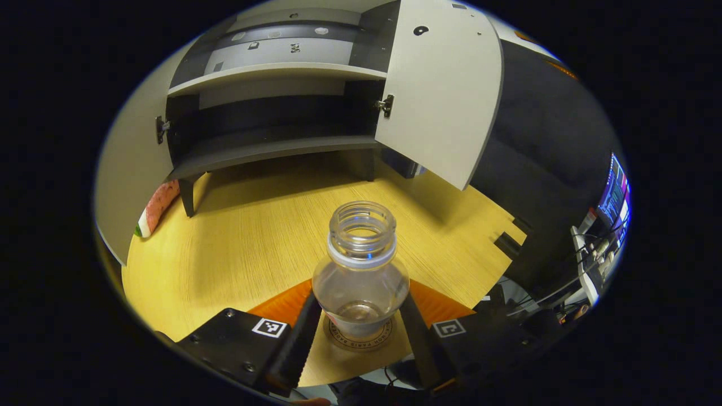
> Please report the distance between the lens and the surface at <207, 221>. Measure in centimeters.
25 cm
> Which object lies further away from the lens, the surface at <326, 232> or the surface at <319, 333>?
The surface at <326, 232>
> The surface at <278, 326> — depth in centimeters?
6 cm
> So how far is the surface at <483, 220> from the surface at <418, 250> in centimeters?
21 cm
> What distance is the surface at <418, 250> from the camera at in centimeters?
27 cm
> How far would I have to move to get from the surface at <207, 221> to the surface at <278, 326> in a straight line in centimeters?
31 cm
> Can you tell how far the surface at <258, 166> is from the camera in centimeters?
41 cm
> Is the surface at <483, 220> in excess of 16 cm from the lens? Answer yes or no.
Yes
